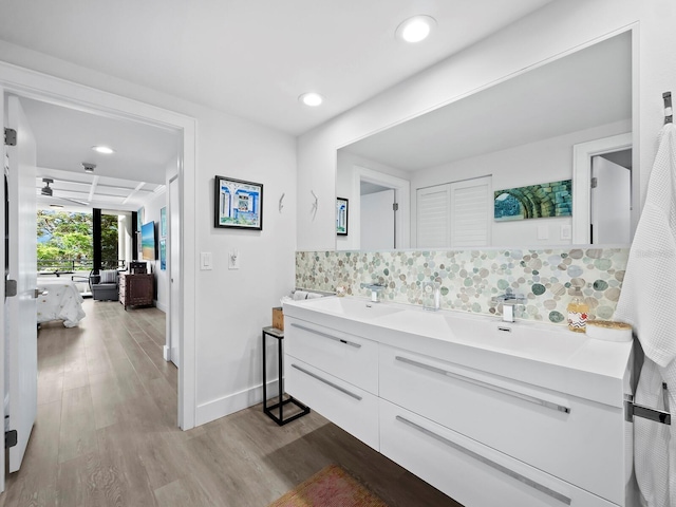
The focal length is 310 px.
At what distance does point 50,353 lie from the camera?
3623mm

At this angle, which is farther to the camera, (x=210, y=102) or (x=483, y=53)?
(x=210, y=102)

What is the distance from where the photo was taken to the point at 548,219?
1351 millimetres

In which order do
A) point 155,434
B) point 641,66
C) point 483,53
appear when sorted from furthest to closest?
point 155,434
point 483,53
point 641,66

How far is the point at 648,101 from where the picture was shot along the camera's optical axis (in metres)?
1.09

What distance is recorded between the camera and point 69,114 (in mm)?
2385

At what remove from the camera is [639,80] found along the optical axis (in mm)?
1105

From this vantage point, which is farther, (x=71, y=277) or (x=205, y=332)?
(x=71, y=277)

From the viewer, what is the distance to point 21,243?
1735 mm

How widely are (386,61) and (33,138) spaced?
241 cm

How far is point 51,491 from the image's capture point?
1581 millimetres

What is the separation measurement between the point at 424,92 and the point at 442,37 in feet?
0.99

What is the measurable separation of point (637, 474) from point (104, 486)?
2.34 meters

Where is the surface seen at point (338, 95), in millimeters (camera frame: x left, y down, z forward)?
(-4, -1057, 2064)

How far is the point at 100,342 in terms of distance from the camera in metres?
4.05

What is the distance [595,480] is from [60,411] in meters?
3.25

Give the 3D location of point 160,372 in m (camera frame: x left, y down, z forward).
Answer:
(1.80, 1.20, 3.12)

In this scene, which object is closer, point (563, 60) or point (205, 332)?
point (563, 60)

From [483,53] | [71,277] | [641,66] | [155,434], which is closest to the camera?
[641,66]

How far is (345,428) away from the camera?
150 centimetres

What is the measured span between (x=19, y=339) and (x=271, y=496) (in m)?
1.62

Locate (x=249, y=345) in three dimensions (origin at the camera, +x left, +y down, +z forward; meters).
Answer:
(0.70, 0.74, 2.46)

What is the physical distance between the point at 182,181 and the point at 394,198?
1455mm
